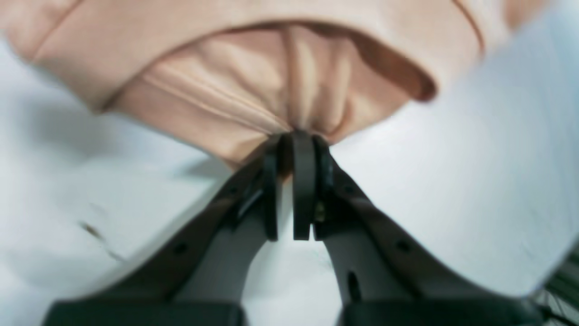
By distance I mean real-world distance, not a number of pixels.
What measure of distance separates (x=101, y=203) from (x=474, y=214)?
0.715 ft

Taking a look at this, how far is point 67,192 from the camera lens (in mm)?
109

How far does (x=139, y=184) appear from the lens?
115 mm

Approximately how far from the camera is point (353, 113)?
0.115m

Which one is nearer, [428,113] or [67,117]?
[67,117]

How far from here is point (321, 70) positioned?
111 millimetres

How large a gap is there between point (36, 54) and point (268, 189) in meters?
0.095

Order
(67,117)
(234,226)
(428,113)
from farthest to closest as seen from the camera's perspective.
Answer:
1. (428,113)
2. (67,117)
3. (234,226)

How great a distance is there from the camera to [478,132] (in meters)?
0.153

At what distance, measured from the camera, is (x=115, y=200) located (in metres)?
0.114

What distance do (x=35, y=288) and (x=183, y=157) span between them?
9.4 centimetres

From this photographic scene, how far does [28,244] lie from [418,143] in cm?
20.6

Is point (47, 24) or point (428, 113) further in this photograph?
point (428, 113)

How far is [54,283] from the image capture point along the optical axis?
0.115 m

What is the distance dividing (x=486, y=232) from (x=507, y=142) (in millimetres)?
63

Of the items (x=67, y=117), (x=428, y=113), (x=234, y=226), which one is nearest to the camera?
(x=234, y=226)

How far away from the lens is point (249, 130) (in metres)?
0.111

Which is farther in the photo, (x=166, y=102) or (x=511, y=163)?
(x=511, y=163)

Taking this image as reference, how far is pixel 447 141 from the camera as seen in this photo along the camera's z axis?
0.493ft

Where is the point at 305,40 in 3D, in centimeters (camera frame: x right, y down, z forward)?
(0.5, -5.5, 10.8)

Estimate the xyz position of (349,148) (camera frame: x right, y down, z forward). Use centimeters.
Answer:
(3.2, -1.0, 14.3)

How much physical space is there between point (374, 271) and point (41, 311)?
15.8cm

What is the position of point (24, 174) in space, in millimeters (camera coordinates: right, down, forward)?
(-117, 4, 104)
